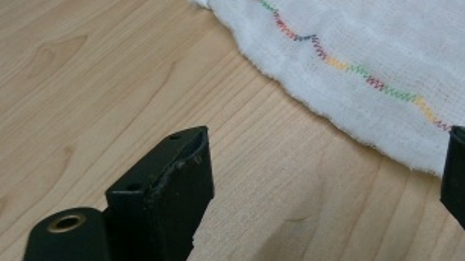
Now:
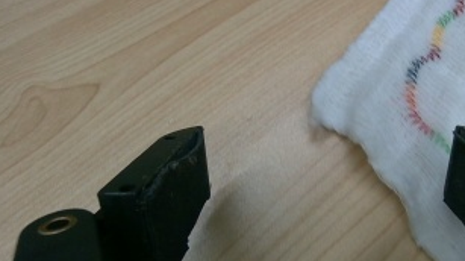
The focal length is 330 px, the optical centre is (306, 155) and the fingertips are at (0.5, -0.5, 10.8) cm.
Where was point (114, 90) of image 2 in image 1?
[97, 36]
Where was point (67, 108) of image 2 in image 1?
[67, 52]
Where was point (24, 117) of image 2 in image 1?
[41, 61]
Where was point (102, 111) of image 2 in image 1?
[89, 49]
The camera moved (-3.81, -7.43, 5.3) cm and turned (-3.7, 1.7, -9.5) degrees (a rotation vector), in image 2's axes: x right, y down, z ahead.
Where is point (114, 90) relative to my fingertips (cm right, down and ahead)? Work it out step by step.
Match in image 1: (97, 36)
Lens distortion: small
Without the rotation = (97, 36) rotated by (3.7, -1.7, 9.5) degrees = (102, -27)
Shift in y = -27 − 90 = -117 px
Pixels from centre = -27 − 155 = -182 px
Depth = (focal length × move down − pixels from centre × move ahead) ÷ shift = (330 × (-7.43) − (-182) × 5.3) ÷ (-117) = (-2451.9 − (-964.6)) ÷ (-117) = -1487.3 ÷ (-117) = 12.7 cm
Right of the camera = (x − centre x) × depth ÷ focal length = (114 − 306) × 12.7 ÷ 330 = -7.4 cm
Down from the camera = (y − centre y) × depth ÷ focal length = (90 − 155) × 12.7 ÷ 330 = -2.5 cm
Offset = (right, down, depth) − fingertips = (-7.4, -2.5, 12.7) − (0.5, -0.5, 10.8) = (-7.9, -2.0, 1.9) cm
Between the fingers? no
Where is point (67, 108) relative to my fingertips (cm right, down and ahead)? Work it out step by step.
Match in image 1: (67, 52)
Lens distortion: small
Without the rotation = (67, 52) rotated by (3.7, -1.7, 9.5) degrees = (68, -16)
Shift in y = -16 − 108 = -124 px
Pixels from centre = -16 − 155 = -171 px
Depth = (focal length × move down − pixels from centre × move ahead) ÷ shift = (330 × (-7.43) − (-171) × 5.3) ÷ (-124) = (-2451.9 − (-906.3)) ÷ (-124) = -1545.6 ÷ (-124) = 12.5 cm
Right of the camera = (x − centre x) × depth ÷ focal length = (67 − 306) × 12.5 ÷ 330 = -9.1 cm
Down from the camera = (y − centre y) × depth ÷ focal length = (108 − 155) × 12.5 ÷ 330 = -1.8 cm
Offset = (right, down, depth) − fingertips = (-9.1, -1.8, 12.5) − (0.5, -0.5, 10.8) = (-9.6, -1.3, 1.7) cm
Between the fingers? no
